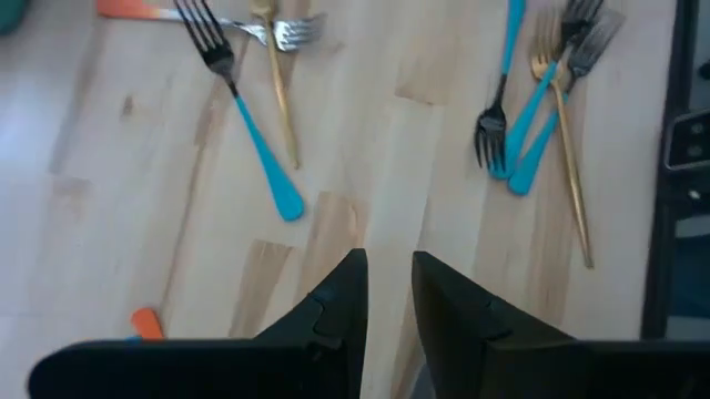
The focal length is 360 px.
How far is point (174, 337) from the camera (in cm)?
27.7
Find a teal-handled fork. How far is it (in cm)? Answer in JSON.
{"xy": [213, 44], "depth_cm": 30.4}
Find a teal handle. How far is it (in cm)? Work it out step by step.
Location: (286, 197)
Edges: (236, 97), (297, 219)
Apparent size = √((297 - 236)² + (219 - 97)²) = 136 px
Real size ≈ 11.3 cm
Distance from the camera = focal length × real size / apparent size = 360 × 11.3 / 136 = 29.9 cm
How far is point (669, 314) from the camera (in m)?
0.286
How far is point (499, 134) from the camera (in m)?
0.299
